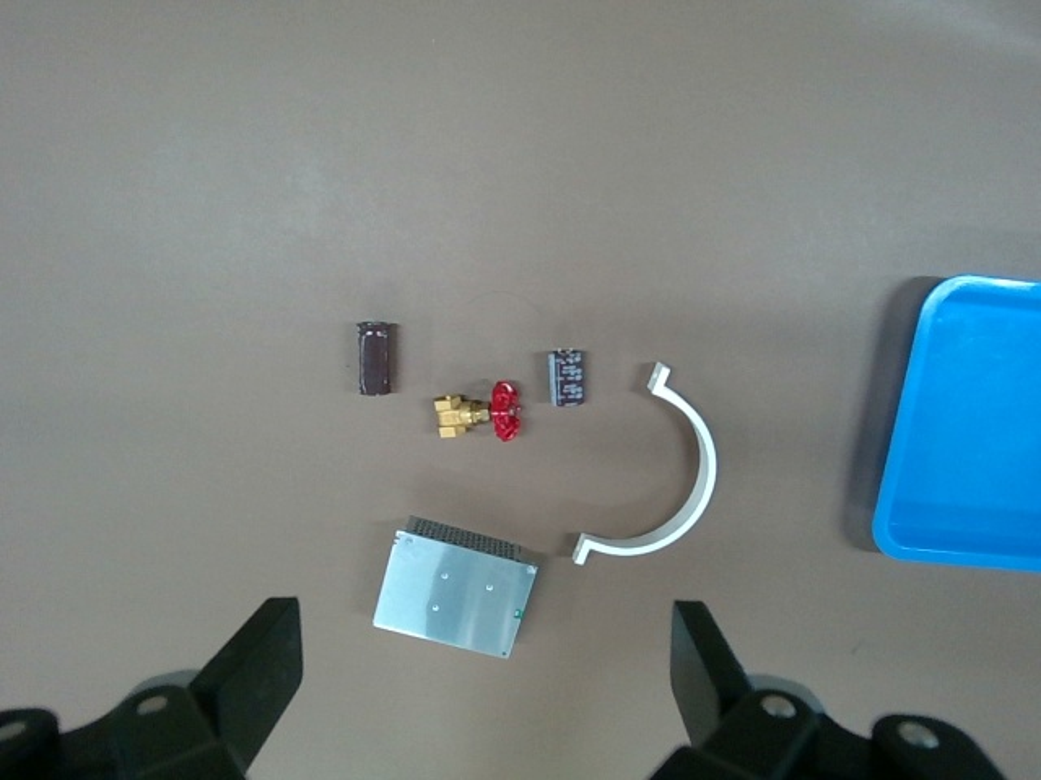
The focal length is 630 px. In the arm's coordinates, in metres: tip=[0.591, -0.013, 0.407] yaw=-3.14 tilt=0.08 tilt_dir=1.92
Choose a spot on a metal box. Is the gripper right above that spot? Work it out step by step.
Metal box: at (457, 585)
Spot straight below the gripper: (501, 398)
Offset right in the image ≈ -0.043 m
Offset up in the image ≈ -0.172 m
Image right, in the arm's axes = (cos(yaw), sin(yaw)) = (cos(-3.14), sin(-3.14)) = (-1.000, -0.002)
Image up, in the arm's axes = (-sin(yaw), cos(yaw)) = (0.002, -1.000)
Move = offset right × image right + offset up × image up = -0.043 × (-1.000, -0.002) + (-0.172) × (0.002, -1.000) = (0.043, 0.172) m
New position = tip + move = (0.591, -0.013) + (0.043, 0.172) = (0.634, 0.159) m
Distance to move = √(0.043² + 0.172²) = 0.177 m
Lined up (within 0.02 m)? 0.177 ≥ 0.02, so no
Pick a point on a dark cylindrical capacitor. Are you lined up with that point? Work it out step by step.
Dark cylindrical capacitor: at (374, 333)
Spot straight below the gripper: (501, 398)
Offset right in the image ≈ -0.107 m
Offset up in the image ≈ 0.055 m
Image right, in the arm's axes = (cos(yaw), sin(yaw)) = (cos(-3.14), sin(-3.14)) = (-1.000, -0.002)
Image up, in the arm's axes = (-sin(yaw), cos(yaw)) = (0.002, -1.000)
Move = offset right × image right + offset up × image up = -0.107 × (-1.000, -0.002) + 0.055 × (0.002, -1.000) = (0.107, -0.055) m
New position = tip + move = (0.591, -0.013) + (0.107, -0.055) = (0.698, -0.068) m
Distance to move = √(0.107² + (-0.055)²) = 0.120 m
Lined up (within 0.02 m)? 0.120 ≥ 0.02, so no
